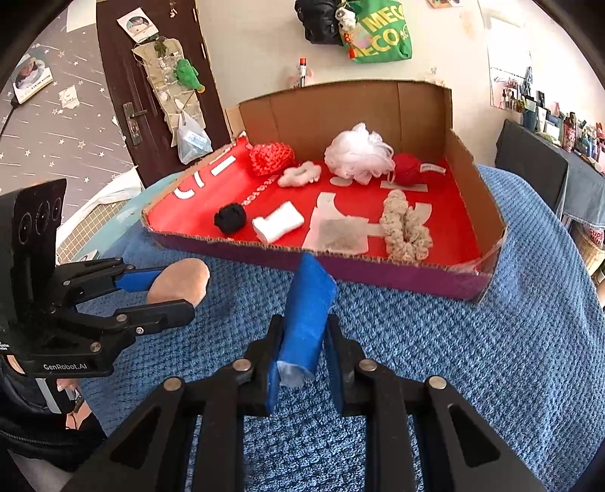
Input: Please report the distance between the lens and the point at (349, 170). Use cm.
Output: 27.0 centimeters
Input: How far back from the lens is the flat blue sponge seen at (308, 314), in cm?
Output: 10.1 centimeters
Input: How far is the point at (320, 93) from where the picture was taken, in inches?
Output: 11.4 inches
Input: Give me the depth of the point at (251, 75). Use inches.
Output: 43.5 inches
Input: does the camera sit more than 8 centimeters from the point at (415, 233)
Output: yes
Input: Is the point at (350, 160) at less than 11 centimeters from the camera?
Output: no
